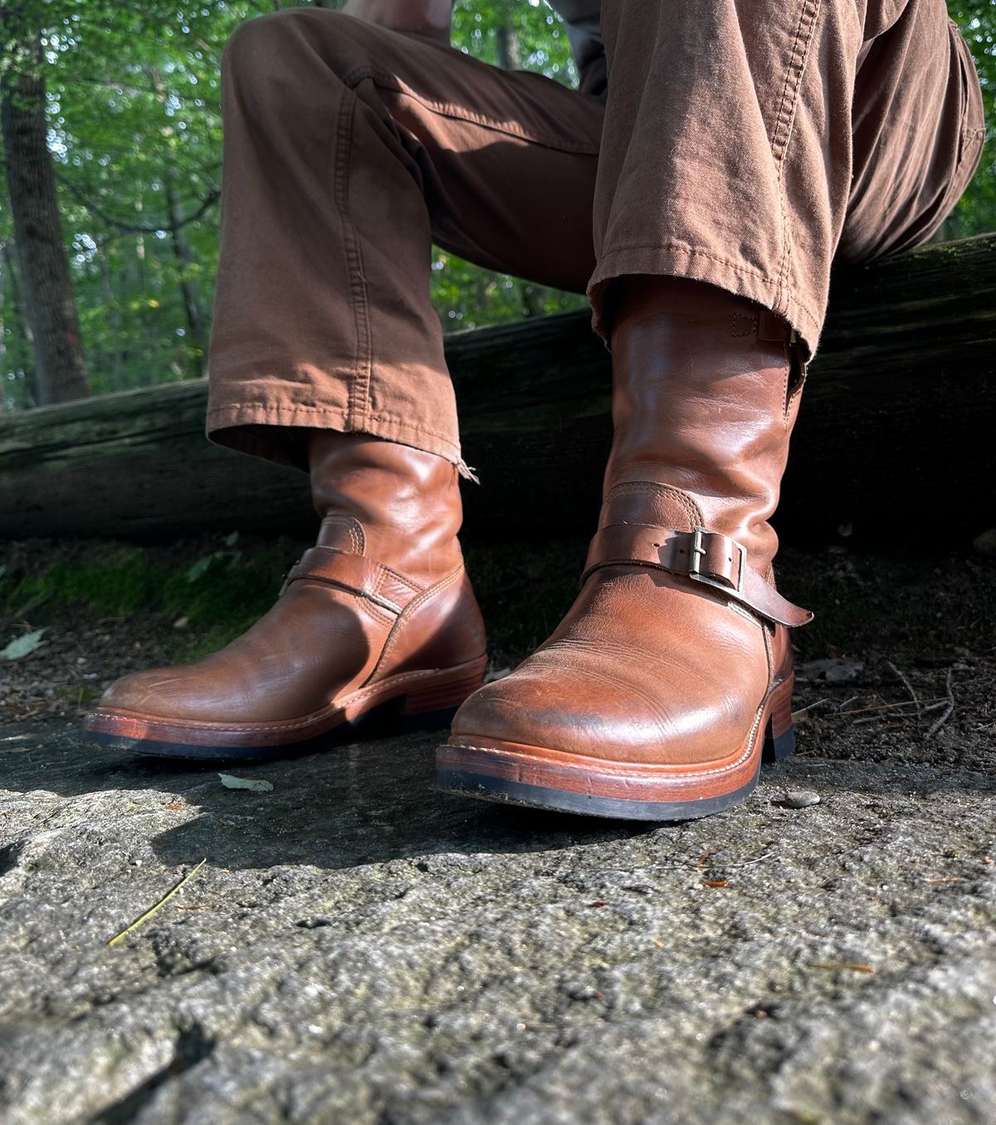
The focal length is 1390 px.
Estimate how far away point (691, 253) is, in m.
0.69
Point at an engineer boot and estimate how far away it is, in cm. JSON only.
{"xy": [661, 583], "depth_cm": 71.2}
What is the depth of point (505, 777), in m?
0.62
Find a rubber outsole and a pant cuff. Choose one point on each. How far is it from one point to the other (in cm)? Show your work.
Rubber outsole: at (285, 750), depth ≈ 84.5 cm
Pant cuff: at (295, 421), depth ≈ 89.4 cm
Gap across the image ≈ 20.5 cm
Depth gap = 89.4 - 84.5 = 4.9 cm
Total distance = √(gap across the image² + depth gap²) = √(20.5² + 4.9²) = 21.1 cm
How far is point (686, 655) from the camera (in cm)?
68.8
